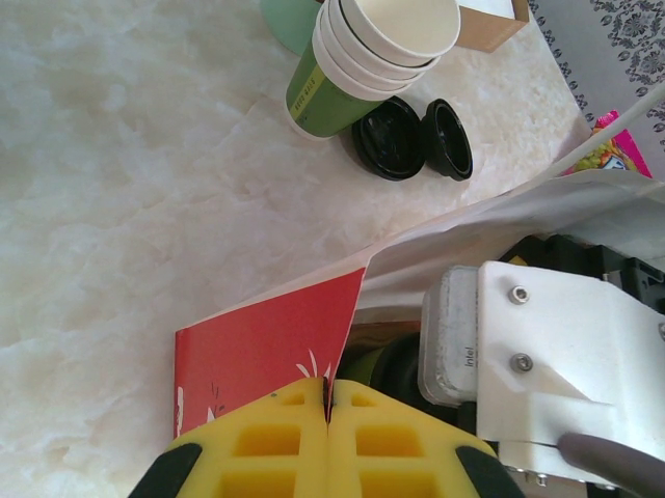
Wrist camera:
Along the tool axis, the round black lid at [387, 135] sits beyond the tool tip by 364 mm.
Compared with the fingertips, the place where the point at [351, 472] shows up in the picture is lower.
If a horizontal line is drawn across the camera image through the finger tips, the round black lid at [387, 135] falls above it.
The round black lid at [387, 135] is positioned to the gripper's right.
